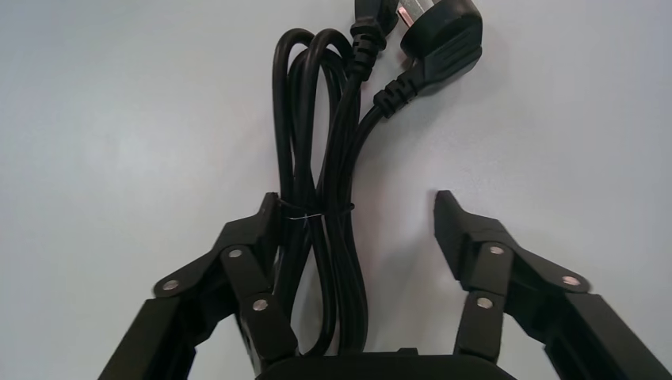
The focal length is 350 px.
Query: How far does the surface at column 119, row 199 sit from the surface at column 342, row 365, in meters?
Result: Just about 0.211 m.
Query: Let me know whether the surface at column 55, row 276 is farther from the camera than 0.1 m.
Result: Yes.
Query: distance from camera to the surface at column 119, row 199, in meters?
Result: It's roughly 0.223 m from the lens.
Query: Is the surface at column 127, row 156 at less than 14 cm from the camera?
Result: No.
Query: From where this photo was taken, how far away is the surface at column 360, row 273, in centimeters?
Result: I'd say 17.9 cm.
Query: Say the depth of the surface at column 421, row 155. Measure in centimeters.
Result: Maybe 18.4 cm.
